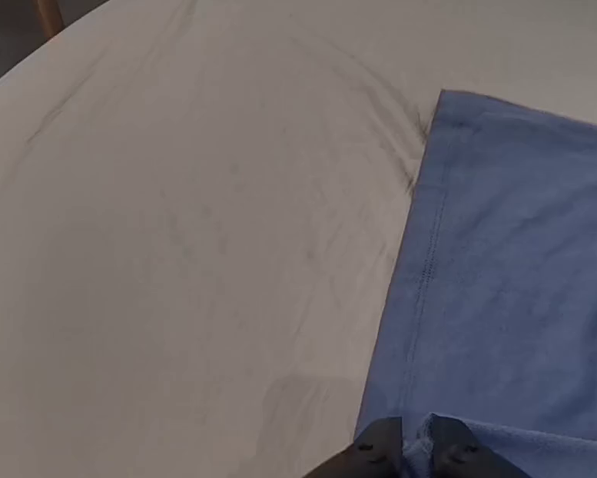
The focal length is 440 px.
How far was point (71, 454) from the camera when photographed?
0.189 metres

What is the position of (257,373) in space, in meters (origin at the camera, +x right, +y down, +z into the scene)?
(-0.021, 0.063, 0.205)

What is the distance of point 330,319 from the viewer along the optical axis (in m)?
0.217

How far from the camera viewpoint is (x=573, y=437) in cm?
15.0

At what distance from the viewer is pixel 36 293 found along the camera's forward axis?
0.855ft

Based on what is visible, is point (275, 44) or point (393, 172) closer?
point (393, 172)

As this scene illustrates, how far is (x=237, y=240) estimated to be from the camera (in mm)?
262

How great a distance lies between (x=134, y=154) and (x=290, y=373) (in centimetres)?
22.6

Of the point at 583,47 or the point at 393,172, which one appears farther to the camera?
the point at 583,47

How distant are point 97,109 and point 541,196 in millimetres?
400

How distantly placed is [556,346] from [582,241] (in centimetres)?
7.8

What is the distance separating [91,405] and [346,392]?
0.437ft

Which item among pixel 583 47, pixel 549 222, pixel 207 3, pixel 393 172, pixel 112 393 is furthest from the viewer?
pixel 207 3

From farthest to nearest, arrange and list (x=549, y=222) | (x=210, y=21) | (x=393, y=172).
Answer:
(x=210, y=21)
(x=393, y=172)
(x=549, y=222)

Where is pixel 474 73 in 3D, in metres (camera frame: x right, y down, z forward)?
(0.155, -0.154, 0.357)

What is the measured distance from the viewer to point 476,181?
263 mm

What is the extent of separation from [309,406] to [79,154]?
0.963 feet

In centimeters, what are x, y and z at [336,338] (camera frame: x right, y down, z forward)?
(1.7, 4.8, 21.0)

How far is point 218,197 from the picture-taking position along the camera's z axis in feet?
0.951

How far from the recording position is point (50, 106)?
0.430m

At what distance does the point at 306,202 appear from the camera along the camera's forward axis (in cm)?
27.4

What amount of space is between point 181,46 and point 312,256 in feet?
1.148
